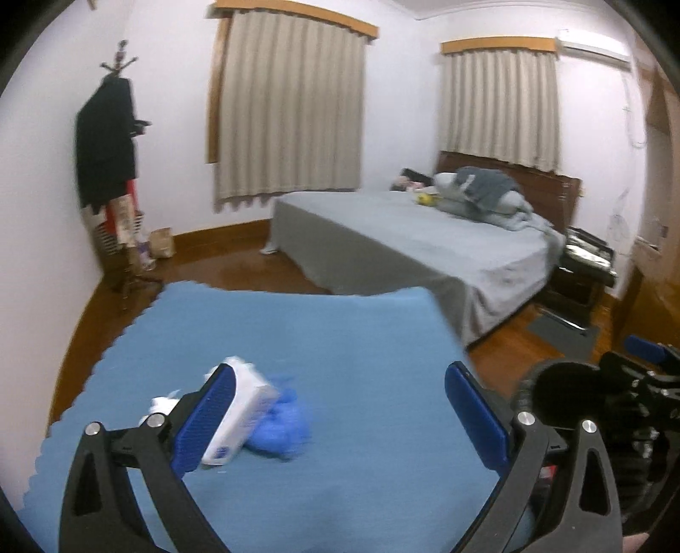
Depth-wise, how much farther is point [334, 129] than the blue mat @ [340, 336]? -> About 193.1 cm.
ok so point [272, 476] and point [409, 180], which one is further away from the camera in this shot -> Point [409, 180].
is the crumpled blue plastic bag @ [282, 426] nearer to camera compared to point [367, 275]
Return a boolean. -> True
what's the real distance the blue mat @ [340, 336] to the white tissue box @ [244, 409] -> About 22.4 cm.
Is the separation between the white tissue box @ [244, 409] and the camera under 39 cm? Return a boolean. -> True
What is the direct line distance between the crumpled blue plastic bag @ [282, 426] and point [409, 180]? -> About 327.5 cm.
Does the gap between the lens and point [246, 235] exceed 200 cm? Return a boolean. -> True
